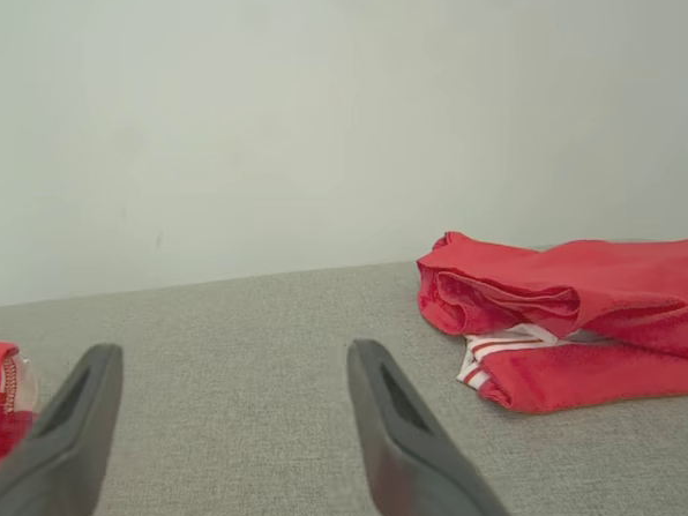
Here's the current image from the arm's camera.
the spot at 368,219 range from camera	649 millimeters
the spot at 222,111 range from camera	598 millimeters
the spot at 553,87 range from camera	626 millimeters
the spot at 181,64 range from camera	580 millimeters
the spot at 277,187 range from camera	628 millimeters
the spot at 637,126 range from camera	647 millimeters
